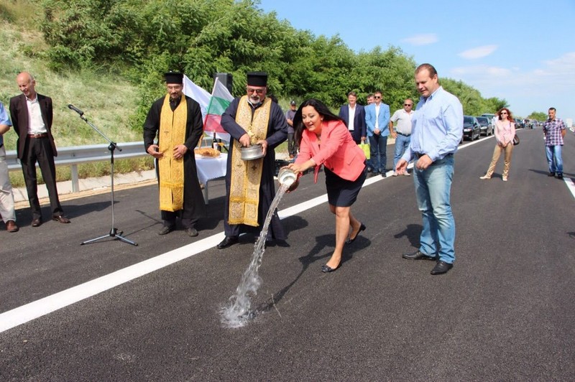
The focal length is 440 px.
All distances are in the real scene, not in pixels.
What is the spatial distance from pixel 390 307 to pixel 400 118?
8.48 metres

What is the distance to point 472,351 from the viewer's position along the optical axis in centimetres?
313

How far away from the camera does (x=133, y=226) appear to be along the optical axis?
6352 millimetres

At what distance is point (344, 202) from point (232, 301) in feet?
5.19

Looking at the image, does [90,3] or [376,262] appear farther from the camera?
[90,3]

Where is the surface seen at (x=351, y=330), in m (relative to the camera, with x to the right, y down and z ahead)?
(0.50, 1.08, 3.39)

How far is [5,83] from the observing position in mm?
13906

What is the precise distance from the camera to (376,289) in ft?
13.8

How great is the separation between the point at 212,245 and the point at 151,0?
17.6 metres

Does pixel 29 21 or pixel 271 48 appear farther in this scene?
pixel 271 48

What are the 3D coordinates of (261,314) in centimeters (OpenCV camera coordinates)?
(-21, 103, 368)

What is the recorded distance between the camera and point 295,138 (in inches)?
184

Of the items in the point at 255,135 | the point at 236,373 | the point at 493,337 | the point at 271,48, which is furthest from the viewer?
the point at 271,48

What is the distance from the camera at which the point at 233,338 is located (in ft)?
10.7

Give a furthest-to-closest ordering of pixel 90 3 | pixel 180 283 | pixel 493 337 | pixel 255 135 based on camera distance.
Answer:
pixel 90 3 > pixel 255 135 > pixel 180 283 > pixel 493 337

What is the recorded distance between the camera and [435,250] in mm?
5012

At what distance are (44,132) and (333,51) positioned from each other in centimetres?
2900

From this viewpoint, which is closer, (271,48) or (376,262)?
(376,262)

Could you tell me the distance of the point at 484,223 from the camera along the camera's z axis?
272 inches

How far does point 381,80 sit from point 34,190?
33429 mm

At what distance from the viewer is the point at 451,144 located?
14.4 ft

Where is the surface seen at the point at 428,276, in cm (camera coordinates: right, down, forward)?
(147, 89, 459)

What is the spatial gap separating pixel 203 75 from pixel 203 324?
1590 centimetres
